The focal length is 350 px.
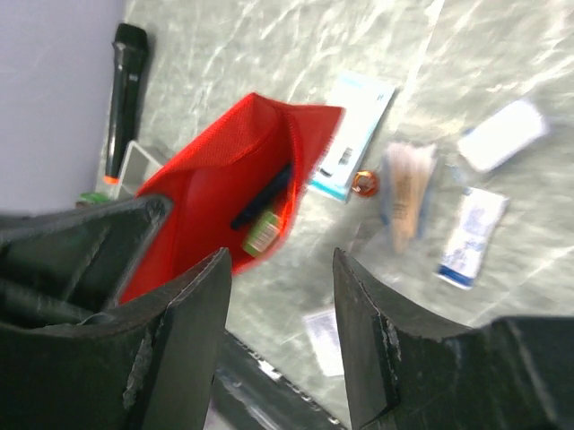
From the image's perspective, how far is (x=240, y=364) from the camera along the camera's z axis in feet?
1.504

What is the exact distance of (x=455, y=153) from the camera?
30.3cm

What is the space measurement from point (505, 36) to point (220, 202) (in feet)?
0.852

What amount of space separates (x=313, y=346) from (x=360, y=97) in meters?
0.271

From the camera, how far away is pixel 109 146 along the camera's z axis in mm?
549

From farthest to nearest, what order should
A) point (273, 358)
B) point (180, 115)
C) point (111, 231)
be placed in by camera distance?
point (180, 115) → point (273, 358) → point (111, 231)

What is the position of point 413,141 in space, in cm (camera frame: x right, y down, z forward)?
(11.0, -6.5, 32.2)

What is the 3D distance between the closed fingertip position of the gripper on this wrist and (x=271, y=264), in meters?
0.279

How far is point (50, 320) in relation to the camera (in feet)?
0.594

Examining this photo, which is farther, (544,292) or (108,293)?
(544,292)

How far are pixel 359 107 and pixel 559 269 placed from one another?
0.707 feet

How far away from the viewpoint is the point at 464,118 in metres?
0.298

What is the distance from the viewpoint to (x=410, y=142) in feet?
1.061

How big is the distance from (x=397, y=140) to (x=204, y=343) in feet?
0.916

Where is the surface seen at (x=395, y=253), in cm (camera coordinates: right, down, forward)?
(9.7, 3.9, 33.7)

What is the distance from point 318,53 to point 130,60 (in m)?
0.304

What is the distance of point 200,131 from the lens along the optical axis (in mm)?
479

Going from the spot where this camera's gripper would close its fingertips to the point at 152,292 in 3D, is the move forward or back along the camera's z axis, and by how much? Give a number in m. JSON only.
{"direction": "back", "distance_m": 0.053}

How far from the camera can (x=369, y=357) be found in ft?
0.247

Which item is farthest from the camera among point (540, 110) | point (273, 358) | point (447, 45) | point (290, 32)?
point (273, 358)

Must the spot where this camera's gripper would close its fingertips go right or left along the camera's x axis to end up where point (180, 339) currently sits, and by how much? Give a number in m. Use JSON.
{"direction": "left", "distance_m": 0.022}

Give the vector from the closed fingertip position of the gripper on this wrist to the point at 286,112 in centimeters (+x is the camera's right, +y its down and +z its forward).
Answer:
(0.1, -7.3, 4.0)

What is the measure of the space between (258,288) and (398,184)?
215 millimetres

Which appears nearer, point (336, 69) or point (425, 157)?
point (425, 157)

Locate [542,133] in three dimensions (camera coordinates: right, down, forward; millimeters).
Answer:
(179, -57, 252)

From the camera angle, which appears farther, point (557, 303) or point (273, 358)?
point (273, 358)

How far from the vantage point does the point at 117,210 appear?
0.199m
